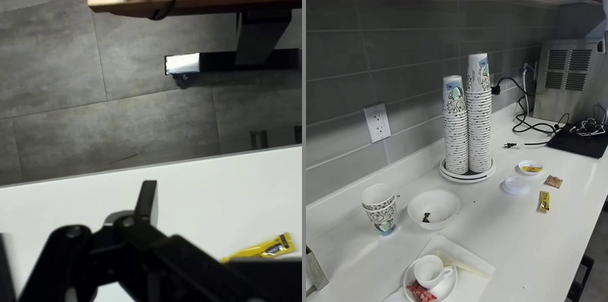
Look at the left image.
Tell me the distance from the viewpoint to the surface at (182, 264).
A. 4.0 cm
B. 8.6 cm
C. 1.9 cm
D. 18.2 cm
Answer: B. 8.6 cm
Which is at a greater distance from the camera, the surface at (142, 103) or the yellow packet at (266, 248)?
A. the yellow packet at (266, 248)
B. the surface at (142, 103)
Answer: B. the surface at (142, 103)
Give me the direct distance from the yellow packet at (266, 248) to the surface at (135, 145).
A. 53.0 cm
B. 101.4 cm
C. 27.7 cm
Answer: B. 101.4 cm
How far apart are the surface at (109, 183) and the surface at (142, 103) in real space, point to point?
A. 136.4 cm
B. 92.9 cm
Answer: B. 92.9 cm
